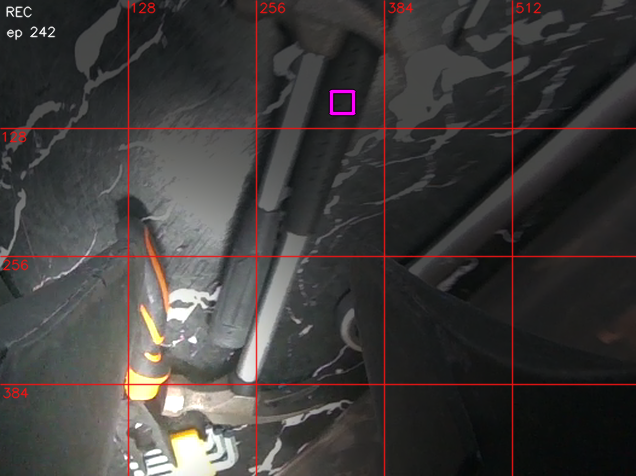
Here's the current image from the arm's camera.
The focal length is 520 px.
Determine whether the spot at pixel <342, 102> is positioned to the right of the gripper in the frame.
Yes.
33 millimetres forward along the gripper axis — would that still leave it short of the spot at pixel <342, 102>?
Yes.
